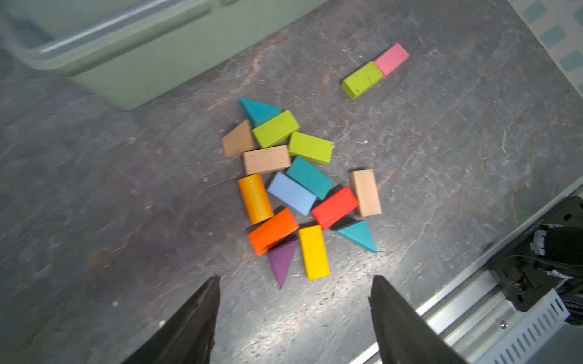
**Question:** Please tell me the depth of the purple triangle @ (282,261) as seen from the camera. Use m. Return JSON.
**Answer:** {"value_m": 0.238}

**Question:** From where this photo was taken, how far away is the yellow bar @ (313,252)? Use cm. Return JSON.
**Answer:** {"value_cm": 25.6}

